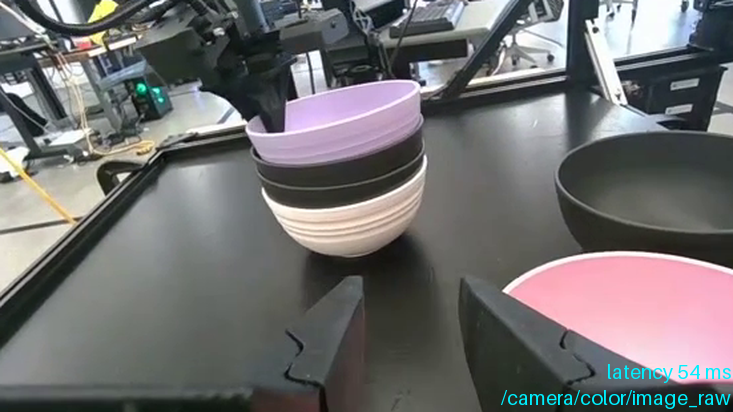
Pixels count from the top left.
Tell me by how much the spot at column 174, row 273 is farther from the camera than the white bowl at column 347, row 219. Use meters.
About 0.09 metres.
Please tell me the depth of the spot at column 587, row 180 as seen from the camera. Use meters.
About 0.35 metres.
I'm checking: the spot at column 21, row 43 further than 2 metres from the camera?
Yep.
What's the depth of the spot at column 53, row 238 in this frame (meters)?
About 2.53 metres.
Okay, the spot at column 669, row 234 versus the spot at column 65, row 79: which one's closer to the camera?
The spot at column 669, row 234.
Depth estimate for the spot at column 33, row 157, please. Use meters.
About 3.83 metres.
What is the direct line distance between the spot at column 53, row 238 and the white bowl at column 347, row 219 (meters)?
About 2.85 metres.
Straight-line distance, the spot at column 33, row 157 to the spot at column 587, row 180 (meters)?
About 4.69 metres.
